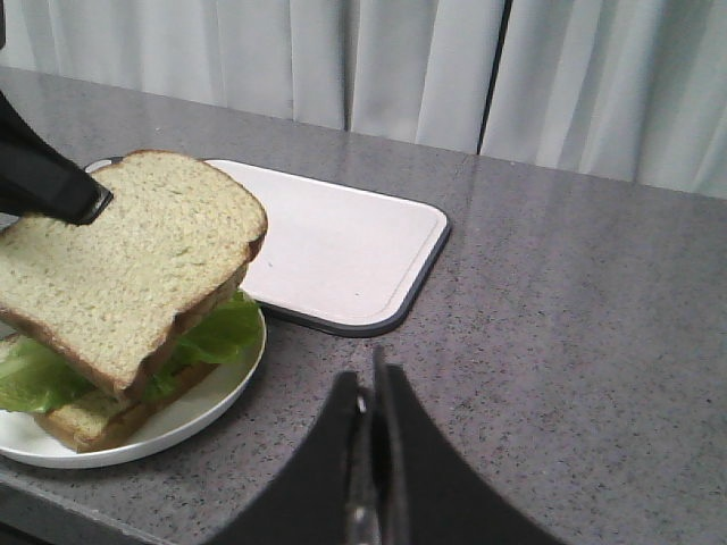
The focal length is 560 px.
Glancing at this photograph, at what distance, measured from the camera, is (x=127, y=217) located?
1.033 ft

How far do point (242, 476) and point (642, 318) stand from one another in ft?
1.124

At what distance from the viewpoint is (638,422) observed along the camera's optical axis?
360 millimetres

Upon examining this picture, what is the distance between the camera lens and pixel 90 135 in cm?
70.9

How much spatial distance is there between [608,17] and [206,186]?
0.561 metres

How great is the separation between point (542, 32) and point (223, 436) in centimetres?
61.1

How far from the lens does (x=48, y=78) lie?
910 mm

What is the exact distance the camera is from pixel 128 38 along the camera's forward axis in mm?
866

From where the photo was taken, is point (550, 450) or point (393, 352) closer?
point (550, 450)

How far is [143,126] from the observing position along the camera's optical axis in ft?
2.481

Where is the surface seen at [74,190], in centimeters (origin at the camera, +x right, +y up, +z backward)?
(-15.6, 3.8, -30.8)

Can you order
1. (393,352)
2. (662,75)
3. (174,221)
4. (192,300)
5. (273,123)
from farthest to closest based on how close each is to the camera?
(273,123), (662,75), (393,352), (174,221), (192,300)

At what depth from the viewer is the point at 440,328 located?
428 millimetres

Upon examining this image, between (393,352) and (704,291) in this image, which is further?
(704,291)

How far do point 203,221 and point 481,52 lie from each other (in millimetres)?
534

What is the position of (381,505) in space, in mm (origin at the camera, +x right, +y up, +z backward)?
(3, -40, -92)

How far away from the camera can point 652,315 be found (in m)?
0.469

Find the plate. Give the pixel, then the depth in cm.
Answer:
(194, 414), 32.8 cm
